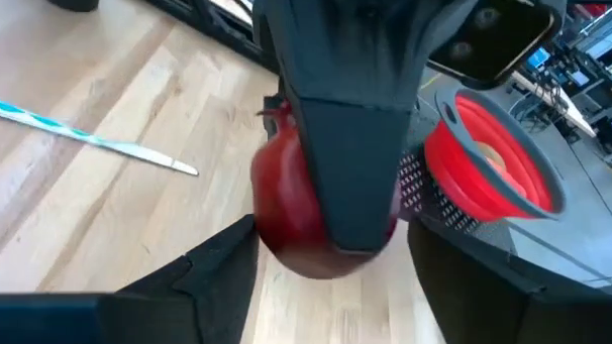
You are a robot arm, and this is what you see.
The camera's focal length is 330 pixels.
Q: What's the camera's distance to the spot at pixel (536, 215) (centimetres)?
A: Looks like 34.5 cm.
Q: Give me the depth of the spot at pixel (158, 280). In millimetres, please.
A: Estimated at 62 mm.
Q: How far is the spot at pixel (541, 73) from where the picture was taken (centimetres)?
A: Roughly 233.6 cm.
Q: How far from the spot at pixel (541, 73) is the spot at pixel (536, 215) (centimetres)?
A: roughly 257.4 cm
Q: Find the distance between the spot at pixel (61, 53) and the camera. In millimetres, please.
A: The depth is 387 mm.
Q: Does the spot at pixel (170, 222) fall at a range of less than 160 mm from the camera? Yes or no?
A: No
